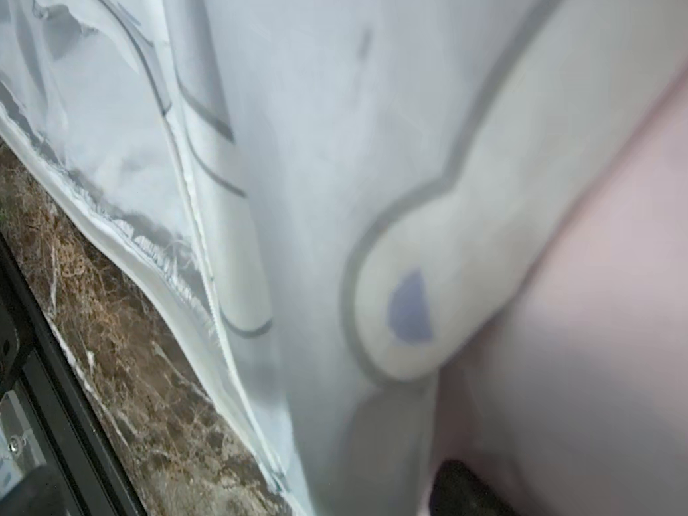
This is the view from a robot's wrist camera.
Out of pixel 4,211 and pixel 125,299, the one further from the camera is pixel 4,211.
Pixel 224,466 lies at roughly 19.0 cm from the camera.
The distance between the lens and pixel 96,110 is 18.2 cm.
